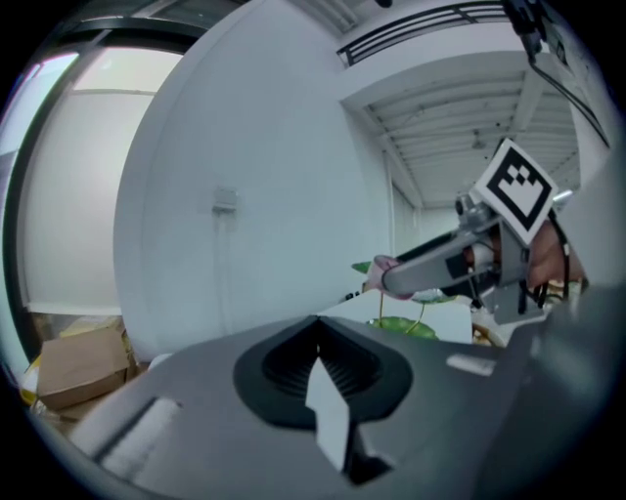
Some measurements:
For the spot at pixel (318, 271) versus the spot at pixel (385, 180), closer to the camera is the spot at pixel (318, 271).
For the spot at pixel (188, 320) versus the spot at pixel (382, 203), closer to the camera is the spot at pixel (188, 320).
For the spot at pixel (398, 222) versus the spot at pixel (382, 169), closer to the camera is the spot at pixel (382, 169).
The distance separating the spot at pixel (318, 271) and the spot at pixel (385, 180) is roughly 1.72 metres.
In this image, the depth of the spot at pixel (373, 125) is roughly 1.37 metres.
